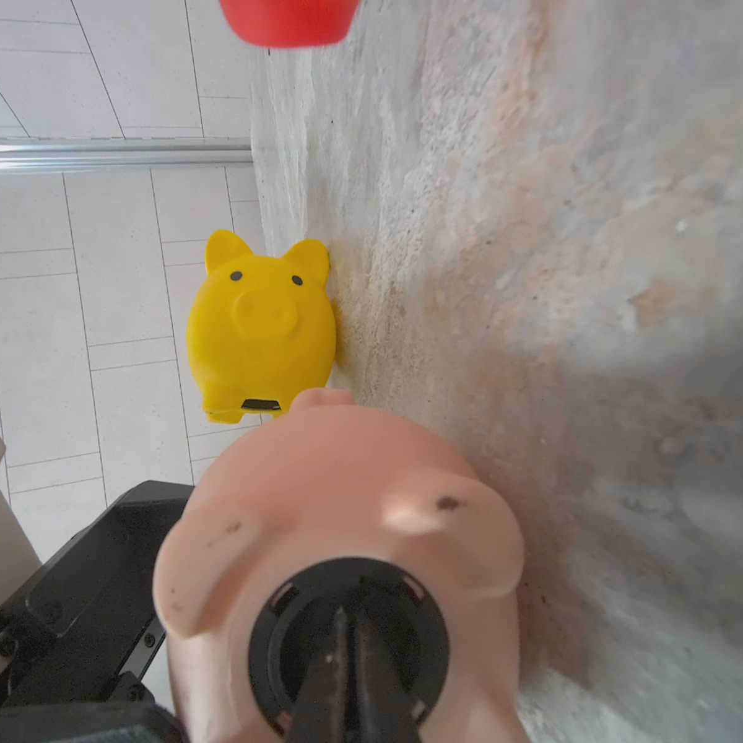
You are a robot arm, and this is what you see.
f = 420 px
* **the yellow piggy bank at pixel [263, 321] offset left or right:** Left 5 centimetres.
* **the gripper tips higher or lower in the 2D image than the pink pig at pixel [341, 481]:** Lower.
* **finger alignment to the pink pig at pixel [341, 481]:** Left 0 centimetres, up 3 centimetres.
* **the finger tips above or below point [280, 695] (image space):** Above.
